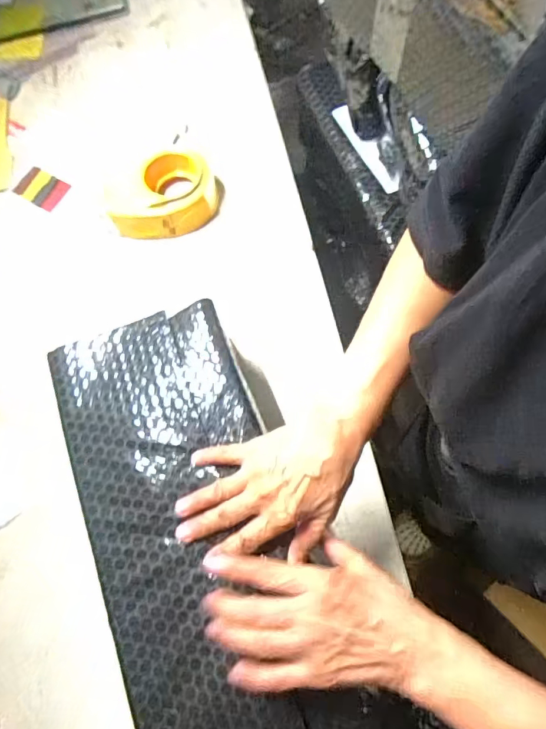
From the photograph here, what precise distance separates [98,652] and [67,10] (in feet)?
3.204

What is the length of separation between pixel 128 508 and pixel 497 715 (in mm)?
307

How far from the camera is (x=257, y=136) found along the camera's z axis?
655 millimetres

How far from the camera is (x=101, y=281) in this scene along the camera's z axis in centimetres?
62.5

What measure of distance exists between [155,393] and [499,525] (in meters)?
0.307

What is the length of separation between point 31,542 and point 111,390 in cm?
25.1

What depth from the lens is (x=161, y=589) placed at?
1.253ft

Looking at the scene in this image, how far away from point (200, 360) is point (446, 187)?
0.860ft

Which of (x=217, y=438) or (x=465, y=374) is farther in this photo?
(x=217, y=438)

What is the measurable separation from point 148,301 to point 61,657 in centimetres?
44.1

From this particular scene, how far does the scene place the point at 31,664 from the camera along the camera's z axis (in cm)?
49.4

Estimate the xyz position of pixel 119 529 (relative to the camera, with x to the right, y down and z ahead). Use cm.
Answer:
(-13.6, 14.7, 39.9)

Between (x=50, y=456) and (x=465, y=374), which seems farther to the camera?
(x=50, y=456)

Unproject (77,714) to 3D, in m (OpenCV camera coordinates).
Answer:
(-0.201, 0.359, 0.466)

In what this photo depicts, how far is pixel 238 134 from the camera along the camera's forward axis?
681 millimetres

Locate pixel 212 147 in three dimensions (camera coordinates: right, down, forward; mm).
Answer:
(-91, -330, 669)

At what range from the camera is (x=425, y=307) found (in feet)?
1.092

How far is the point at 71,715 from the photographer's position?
466mm

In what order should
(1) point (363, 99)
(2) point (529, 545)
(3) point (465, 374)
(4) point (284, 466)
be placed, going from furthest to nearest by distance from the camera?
1. (1) point (363, 99)
2. (4) point (284, 466)
3. (2) point (529, 545)
4. (3) point (465, 374)

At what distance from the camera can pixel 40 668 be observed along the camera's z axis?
492 mm

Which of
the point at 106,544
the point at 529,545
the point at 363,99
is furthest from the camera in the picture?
the point at 363,99

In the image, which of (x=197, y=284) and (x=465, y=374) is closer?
(x=465, y=374)

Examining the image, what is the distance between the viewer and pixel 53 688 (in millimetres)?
482
